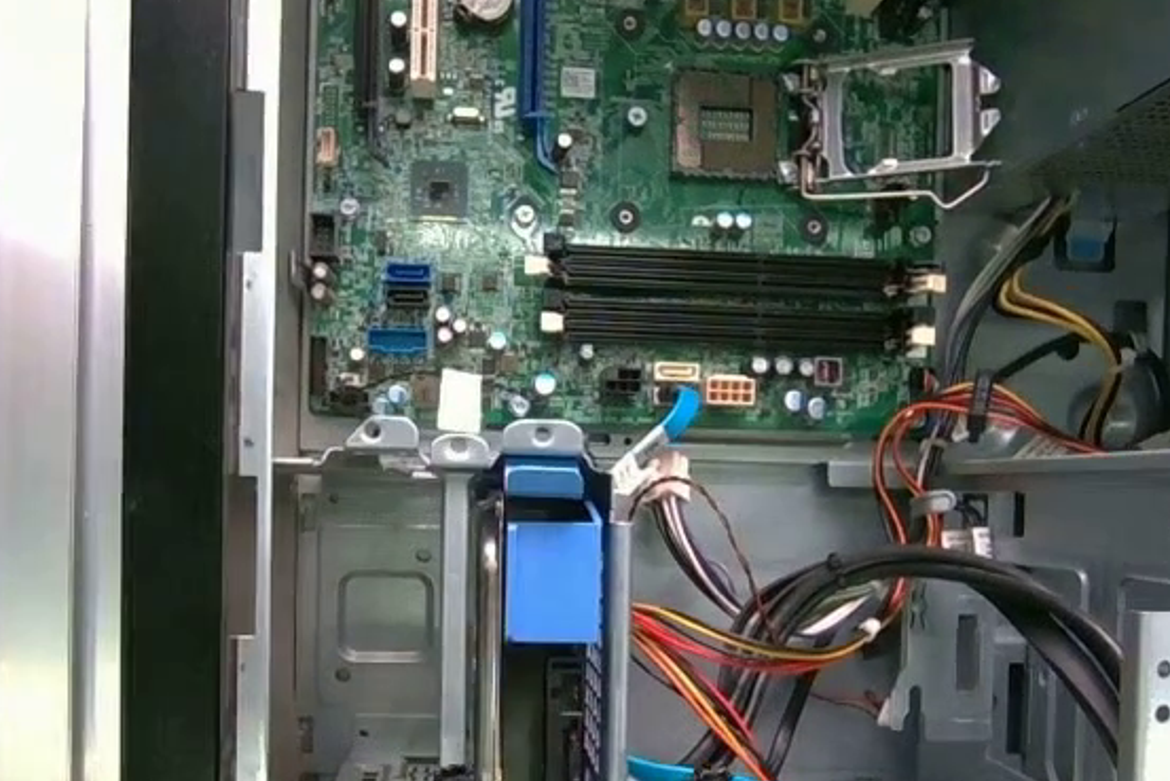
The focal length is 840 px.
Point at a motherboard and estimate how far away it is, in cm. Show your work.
Location: (570, 223)
Endpoints: (309, 210), (936, 210)
Apparent span = 936 - 309 = 627 px
True span: about 24.5 cm
Depth = focal length * true span / apparent span = 840 * 24.5 / 627 = 32.8 cm
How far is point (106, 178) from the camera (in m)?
0.328
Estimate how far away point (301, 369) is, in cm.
31.7
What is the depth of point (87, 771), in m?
0.331
